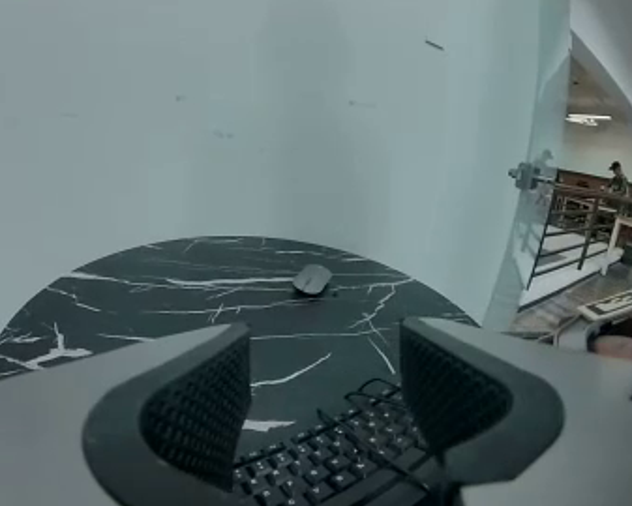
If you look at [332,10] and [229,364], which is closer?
[229,364]

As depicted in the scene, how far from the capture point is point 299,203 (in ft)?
2.698

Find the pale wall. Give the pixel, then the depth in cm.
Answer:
(197, 51), 56.1 cm

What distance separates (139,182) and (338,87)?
0.611 meters

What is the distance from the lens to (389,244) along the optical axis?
3.287 ft

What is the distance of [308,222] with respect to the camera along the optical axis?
85.6 cm

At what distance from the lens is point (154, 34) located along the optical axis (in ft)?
1.662

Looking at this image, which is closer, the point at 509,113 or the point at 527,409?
the point at 527,409

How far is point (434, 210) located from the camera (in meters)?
1.025

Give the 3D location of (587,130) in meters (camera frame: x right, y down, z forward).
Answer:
(5.809, -2.273, 4.157)

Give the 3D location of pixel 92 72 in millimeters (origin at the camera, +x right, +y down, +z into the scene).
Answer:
(-556, -407, 492)

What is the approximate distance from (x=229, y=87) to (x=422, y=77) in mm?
641

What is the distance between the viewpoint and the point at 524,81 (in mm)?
968

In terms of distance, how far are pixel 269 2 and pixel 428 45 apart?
1.841 feet

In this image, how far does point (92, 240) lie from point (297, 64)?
0.736m

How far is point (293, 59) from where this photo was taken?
64.7cm

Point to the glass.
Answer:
(550, 94)

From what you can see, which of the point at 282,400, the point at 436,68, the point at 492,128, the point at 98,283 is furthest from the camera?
the point at 492,128

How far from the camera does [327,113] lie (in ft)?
2.435
